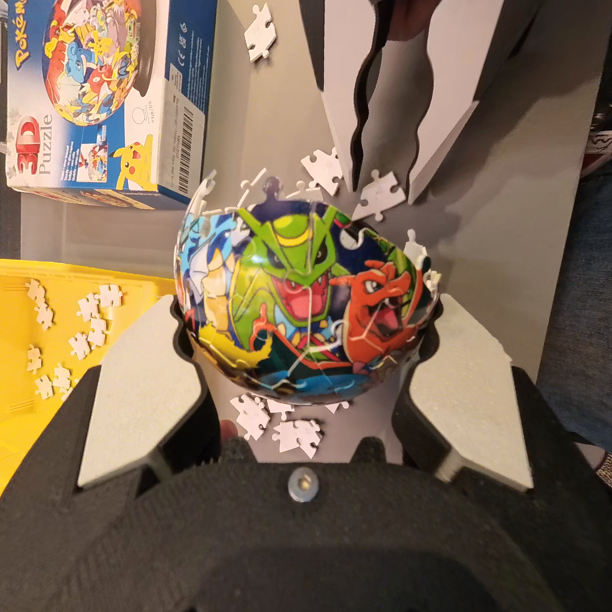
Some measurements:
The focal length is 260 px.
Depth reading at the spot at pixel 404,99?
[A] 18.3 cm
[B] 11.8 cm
[A]
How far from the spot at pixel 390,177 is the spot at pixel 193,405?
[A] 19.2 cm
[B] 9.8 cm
[A]
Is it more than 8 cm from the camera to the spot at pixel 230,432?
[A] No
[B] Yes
[B]
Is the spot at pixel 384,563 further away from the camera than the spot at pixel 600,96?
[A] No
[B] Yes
[A]
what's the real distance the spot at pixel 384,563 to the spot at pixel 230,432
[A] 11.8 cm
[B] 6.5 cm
[A]
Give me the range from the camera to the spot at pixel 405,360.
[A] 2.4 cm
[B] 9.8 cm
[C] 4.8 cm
[B]
